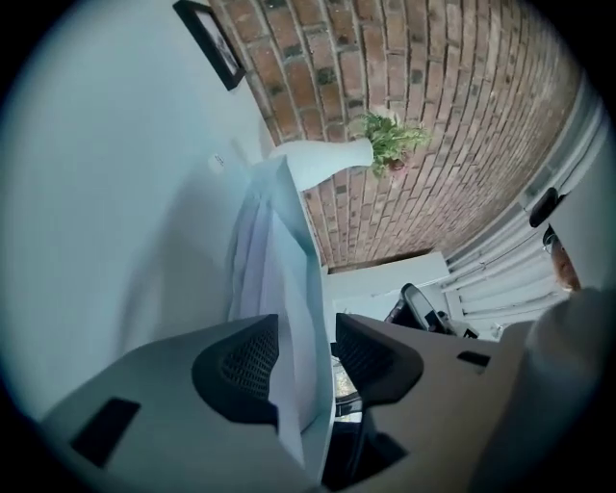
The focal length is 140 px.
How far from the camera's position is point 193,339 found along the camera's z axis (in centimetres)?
5.1

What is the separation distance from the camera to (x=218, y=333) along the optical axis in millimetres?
61

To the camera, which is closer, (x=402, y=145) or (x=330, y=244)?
(x=402, y=145)

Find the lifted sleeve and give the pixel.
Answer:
[288, 280]

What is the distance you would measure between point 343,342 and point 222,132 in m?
0.234

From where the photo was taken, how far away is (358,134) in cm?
27.2

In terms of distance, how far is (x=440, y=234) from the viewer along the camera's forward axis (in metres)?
1.019

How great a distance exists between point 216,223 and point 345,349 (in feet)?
0.442

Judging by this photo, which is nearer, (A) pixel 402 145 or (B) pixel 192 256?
(B) pixel 192 256

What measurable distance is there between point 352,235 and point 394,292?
0.813 m

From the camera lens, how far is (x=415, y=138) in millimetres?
195

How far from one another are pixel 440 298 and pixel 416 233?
6.060 feet

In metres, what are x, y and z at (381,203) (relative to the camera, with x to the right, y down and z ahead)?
(0.349, -0.196, 0.635)

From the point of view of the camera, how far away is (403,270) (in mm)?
1266

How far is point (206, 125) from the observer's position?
10.4cm

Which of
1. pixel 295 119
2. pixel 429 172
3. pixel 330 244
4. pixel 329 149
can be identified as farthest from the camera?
pixel 330 244

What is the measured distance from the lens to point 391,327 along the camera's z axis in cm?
6.2

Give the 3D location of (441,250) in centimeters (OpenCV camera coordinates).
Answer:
(164.1, 7.3, 142.8)
